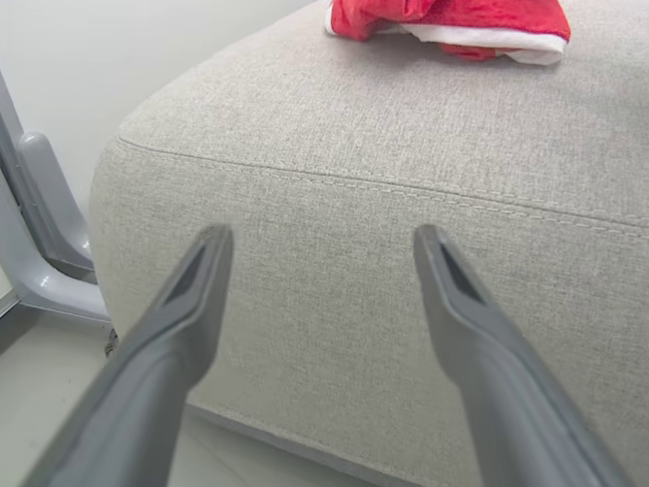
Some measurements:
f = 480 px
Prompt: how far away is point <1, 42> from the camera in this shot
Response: Close to 0.505 m.

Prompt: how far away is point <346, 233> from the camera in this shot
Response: Close to 0.256 m.

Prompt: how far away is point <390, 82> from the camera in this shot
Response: Close to 0.298 m.

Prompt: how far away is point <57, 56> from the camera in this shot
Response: Close to 0.574 m.

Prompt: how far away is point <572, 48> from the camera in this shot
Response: Close to 0.308 m.

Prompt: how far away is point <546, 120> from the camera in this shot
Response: Close to 0.250 m.

